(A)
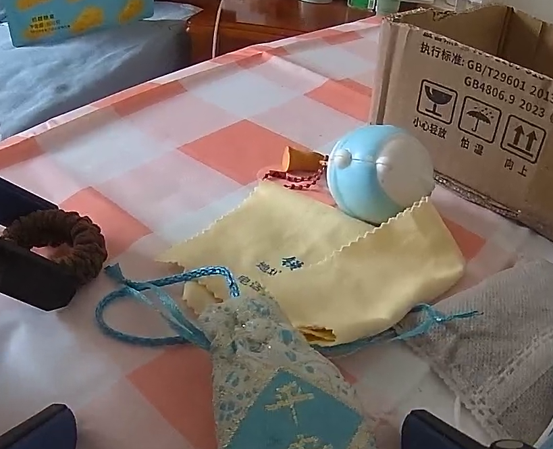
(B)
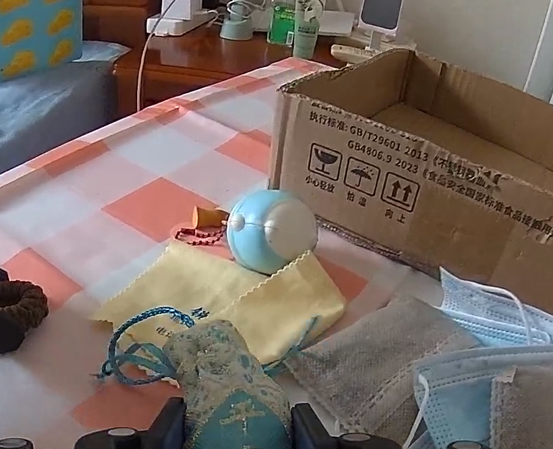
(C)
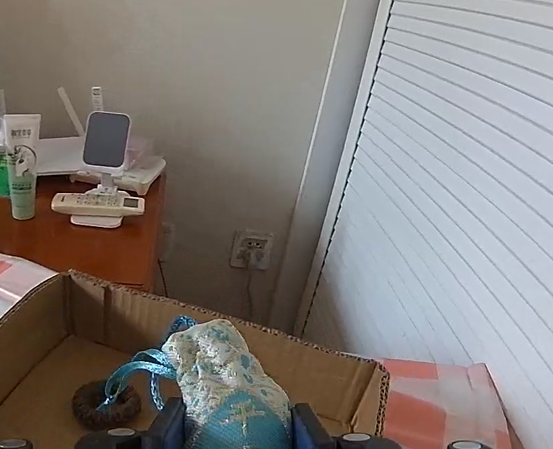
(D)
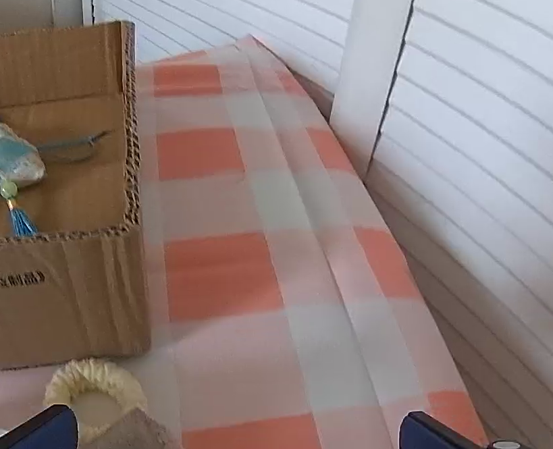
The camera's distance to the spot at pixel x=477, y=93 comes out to 11.5 inches.
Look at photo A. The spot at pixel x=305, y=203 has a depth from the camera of 9.2 inches.
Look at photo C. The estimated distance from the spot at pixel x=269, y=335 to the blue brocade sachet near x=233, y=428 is 9.0 inches.
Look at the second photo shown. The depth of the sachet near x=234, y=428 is 4.5 inches.
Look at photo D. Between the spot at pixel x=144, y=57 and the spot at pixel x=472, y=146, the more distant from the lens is the spot at pixel x=144, y=57.
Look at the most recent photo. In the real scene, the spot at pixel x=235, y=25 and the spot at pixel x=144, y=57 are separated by 11.2 inches, point to point.
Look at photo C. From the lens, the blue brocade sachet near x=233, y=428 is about 4.7 inches away.
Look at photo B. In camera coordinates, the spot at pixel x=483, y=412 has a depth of 7.4 inches.
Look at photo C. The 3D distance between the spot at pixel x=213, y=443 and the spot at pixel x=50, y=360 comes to 11.2 inches.
